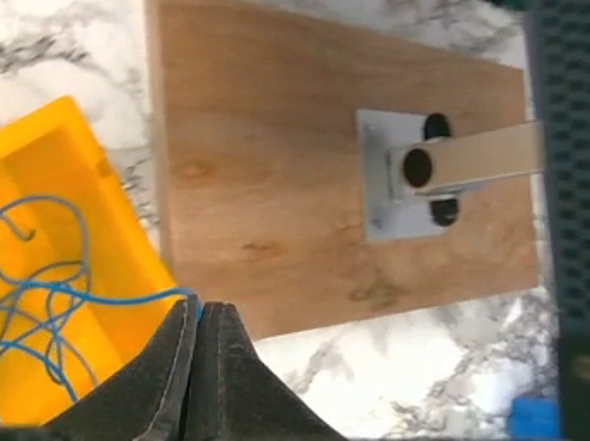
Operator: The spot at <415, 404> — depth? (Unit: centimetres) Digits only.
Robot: 55.5
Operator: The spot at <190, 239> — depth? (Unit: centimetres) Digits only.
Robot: 39.2
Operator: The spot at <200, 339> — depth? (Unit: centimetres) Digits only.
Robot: 11.5
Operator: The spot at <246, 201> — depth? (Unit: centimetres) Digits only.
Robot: 42.4
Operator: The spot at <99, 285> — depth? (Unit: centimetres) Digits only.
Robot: 32.6
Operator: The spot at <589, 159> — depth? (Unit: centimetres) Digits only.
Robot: 16.9
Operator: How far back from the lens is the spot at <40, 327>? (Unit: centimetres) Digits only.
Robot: 32.4
